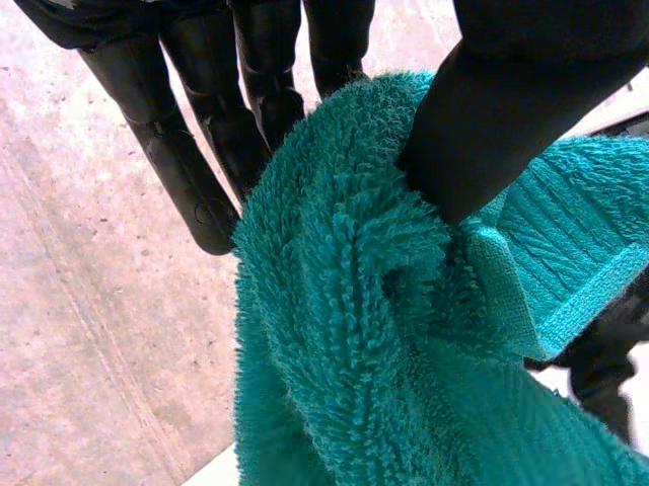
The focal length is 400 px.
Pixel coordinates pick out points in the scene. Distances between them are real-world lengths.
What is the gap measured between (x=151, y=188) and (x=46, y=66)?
239 mm

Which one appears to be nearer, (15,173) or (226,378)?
(15,173)

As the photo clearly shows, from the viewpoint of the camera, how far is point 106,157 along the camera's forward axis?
643 mm

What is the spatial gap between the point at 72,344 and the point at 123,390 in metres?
0.100

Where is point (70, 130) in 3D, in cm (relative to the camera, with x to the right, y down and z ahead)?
(-40.1, -18.3, 62.0)

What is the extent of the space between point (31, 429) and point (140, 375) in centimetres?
14.4

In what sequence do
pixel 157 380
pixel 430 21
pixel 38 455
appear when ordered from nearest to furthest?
pixel 38 455, pixel 157 380, pixel 430 21

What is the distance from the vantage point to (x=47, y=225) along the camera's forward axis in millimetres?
581

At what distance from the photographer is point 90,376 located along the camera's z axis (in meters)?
0.577

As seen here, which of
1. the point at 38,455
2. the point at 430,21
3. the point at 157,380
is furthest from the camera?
the point at 430,21

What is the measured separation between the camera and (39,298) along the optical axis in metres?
0.560

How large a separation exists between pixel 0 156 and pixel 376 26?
920 millimetres

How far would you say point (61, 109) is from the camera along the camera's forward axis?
0.618 metres

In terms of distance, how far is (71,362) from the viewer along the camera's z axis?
1.861 ft

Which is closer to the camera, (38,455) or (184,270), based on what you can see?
(38,455)

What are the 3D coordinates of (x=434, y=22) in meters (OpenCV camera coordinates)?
(0.341, -0.702, 1.236)

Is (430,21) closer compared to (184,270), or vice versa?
(184,270)

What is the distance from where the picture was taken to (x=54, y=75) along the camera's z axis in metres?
0.621

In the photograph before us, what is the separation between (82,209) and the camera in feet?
2.002

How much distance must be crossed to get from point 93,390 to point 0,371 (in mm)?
116

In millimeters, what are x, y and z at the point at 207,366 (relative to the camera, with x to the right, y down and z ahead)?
(-200, 203, 671)

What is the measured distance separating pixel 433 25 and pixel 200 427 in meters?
1.267

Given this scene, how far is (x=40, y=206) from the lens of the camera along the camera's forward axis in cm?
58.0
